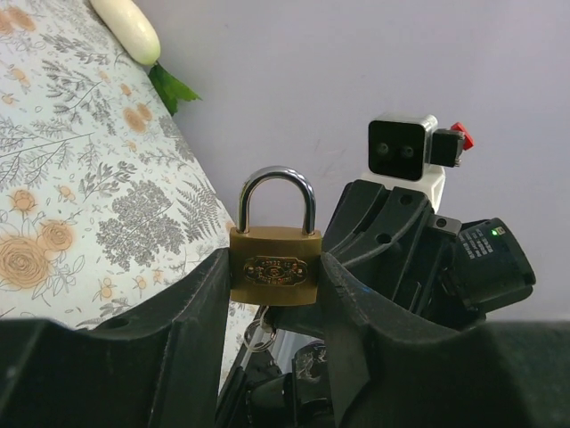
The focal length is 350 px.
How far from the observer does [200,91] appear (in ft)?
1.991

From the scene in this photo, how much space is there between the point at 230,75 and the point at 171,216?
0.274 meters

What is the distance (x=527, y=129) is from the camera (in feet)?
1.723

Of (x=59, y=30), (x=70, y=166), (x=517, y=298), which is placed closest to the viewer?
(x=517, y=298)

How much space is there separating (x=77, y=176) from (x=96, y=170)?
0.102ft

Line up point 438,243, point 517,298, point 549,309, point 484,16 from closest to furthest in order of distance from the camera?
1. point 438,243
2. point 517,298
3. point 484,16
4. point 549,309

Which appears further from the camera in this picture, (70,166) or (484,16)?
(484,16)

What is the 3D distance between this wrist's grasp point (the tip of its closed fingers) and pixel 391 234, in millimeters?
80

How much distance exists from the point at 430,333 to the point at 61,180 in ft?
1.255

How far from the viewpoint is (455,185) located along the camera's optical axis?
22.77 inches

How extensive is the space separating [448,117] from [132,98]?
0.485m

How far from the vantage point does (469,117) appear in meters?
0.540

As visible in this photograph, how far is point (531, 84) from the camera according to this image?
50.5 centimetres

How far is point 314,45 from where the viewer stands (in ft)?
1.823

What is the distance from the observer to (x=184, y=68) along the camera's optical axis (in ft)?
1.969

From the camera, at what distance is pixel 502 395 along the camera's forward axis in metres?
0.030

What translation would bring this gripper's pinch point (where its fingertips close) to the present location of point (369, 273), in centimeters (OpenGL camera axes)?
(5.4, -1.4, -5.1)

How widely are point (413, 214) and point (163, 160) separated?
0.411 meters

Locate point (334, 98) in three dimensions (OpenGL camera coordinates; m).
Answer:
(0.093, 0.195, -0.573)

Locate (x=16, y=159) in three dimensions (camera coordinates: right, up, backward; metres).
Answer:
(-0.231, 0.051, -0.305)

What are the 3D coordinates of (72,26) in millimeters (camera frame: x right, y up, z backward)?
(-273, 254, -459)

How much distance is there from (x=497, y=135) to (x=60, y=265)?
0.605 meters

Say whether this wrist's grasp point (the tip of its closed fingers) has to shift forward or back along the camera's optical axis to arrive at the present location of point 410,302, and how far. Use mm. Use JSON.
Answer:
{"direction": "forward", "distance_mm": 50}

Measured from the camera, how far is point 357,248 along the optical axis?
0.189 metres

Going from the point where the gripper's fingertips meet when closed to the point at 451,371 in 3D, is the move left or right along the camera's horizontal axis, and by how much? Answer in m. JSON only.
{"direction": "right", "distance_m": 0.017}

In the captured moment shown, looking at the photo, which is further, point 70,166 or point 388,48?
point 388,48
